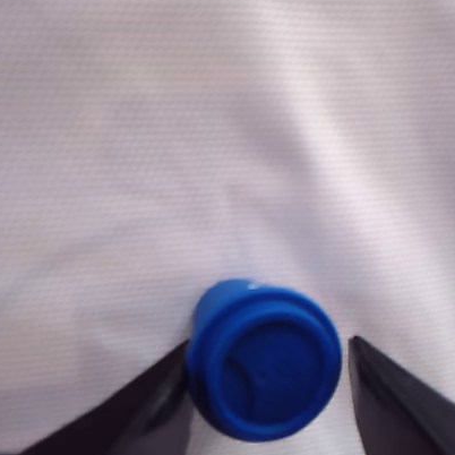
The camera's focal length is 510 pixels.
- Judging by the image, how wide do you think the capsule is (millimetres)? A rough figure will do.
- 35 millimeters
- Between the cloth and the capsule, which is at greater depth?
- The cloth
